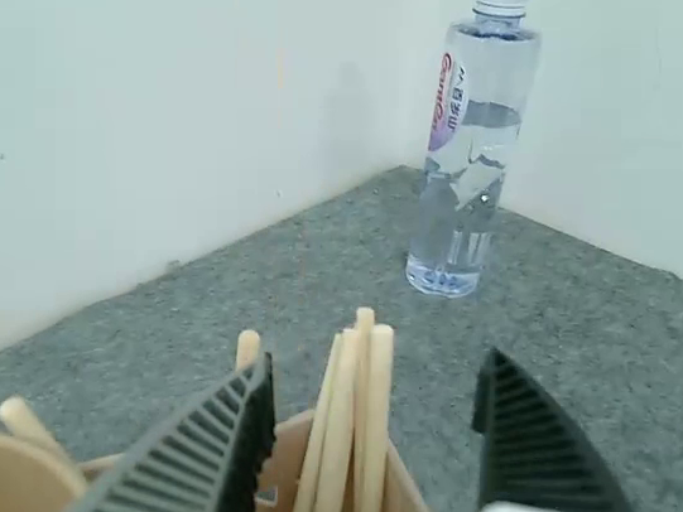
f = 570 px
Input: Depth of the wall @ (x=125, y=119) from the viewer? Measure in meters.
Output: 0.399
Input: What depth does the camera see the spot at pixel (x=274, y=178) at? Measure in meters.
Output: 0.539
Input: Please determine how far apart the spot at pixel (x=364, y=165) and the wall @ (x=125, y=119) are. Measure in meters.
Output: 0.299
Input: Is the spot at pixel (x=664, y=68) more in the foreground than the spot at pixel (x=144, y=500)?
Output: No.
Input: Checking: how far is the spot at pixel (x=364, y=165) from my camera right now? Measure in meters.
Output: 0.640
